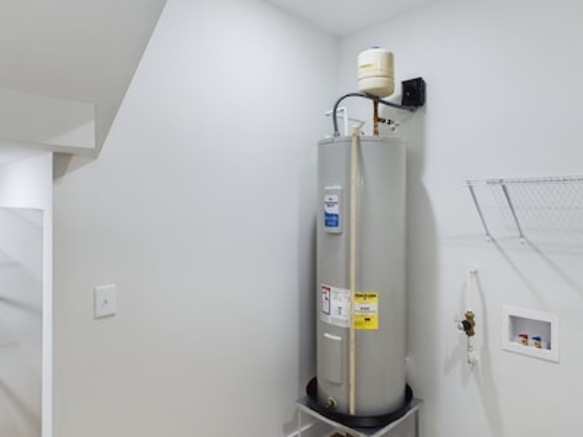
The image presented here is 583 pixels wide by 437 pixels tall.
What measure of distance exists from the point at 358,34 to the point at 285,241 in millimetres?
1300

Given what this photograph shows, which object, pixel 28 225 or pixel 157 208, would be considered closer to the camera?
pixel 157 208

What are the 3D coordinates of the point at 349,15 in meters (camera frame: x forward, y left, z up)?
(2.29, -0.33, 1.11)

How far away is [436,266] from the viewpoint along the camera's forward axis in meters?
2.14

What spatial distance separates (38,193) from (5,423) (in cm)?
136

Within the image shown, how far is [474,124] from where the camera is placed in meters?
2.00

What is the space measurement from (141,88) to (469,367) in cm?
196

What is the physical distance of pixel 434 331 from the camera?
84.6 inches

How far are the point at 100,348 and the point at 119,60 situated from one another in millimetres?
1052

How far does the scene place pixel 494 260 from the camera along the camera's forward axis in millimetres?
1917

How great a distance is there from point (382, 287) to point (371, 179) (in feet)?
1.68

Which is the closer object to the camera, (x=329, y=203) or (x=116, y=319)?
(x=116, y=319)

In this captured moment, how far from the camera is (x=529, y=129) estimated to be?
1.82 meters

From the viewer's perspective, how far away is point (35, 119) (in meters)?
1.30

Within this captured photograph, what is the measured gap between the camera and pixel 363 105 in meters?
2.42

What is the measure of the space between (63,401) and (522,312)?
74.4 inches

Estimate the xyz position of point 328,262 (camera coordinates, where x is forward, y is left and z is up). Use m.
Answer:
(2.06, -0.19, -0.22)

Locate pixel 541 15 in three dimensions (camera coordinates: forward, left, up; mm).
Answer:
(1786, -1099, 889)

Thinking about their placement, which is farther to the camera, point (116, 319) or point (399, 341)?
point (399, 341)

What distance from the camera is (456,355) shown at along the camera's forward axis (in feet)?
6.75

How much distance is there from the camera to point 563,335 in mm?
1714
